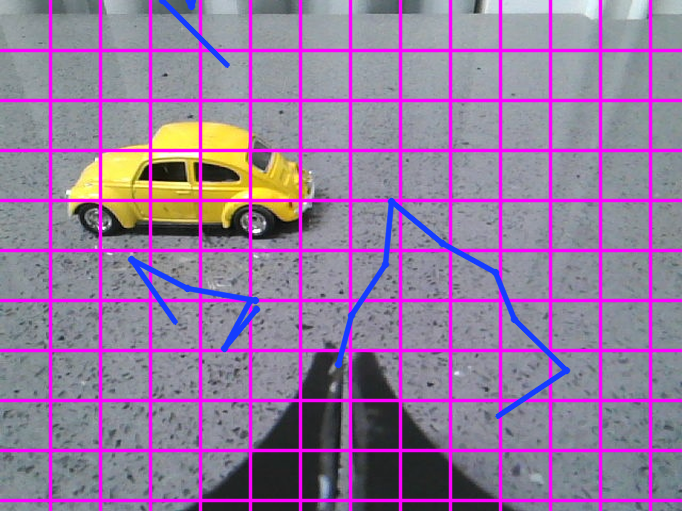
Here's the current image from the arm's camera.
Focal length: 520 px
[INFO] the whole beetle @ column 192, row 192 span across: 48 mm
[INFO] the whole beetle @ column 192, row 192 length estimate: 107 mm
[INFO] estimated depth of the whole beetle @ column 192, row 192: 228 mm
